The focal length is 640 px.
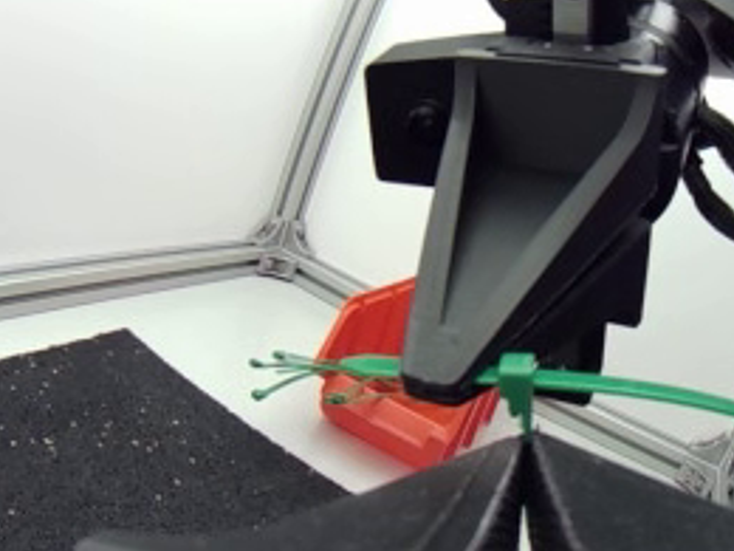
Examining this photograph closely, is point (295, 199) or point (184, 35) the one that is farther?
point (295, 199)

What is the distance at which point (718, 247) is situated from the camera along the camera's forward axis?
1.896 ft

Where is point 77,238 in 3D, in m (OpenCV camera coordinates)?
(-0.307, -0.037, 0.625)

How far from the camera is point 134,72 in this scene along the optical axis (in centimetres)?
62.2

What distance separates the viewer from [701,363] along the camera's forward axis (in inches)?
23.89

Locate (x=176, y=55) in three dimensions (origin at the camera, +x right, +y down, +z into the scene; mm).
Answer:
(-216, -233, 649)

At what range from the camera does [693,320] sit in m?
0.600

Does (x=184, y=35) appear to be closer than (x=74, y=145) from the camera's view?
No

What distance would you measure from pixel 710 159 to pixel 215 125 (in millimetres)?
544

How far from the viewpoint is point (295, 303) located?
78.0 cm

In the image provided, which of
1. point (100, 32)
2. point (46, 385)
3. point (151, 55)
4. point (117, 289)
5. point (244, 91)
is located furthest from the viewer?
point (244, 91)

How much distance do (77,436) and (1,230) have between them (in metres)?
0.229

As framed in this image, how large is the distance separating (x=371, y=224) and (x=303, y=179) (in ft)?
0.363

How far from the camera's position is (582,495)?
65 millimetres

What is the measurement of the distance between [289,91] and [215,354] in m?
0.361

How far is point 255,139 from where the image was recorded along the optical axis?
2.552 feet

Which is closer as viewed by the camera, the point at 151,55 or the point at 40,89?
the point at 40,89

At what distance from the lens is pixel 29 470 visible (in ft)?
1.293

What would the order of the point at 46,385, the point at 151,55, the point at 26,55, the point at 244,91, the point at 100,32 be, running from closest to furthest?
the point at 46,385, the point at 26,55, the point at 100,32, the point at 151,55, the point at 244,91

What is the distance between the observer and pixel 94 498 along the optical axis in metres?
0.386

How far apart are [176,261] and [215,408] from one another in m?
0.264

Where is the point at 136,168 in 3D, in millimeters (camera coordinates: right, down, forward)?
(-254, -113, 659)

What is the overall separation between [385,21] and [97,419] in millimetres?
598
